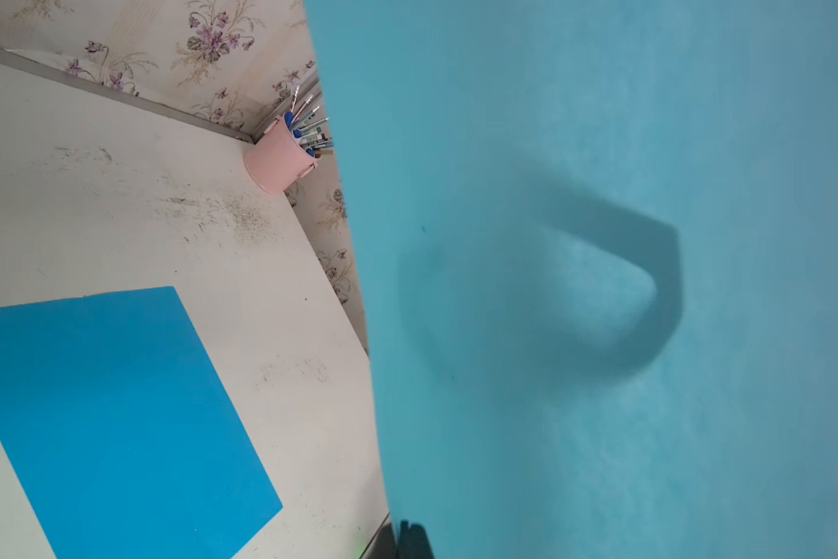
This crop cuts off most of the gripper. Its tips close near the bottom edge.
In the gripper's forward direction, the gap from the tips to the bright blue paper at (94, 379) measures 26cm.
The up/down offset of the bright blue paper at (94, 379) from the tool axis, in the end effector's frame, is 14cm down.
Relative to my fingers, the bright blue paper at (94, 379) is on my left.
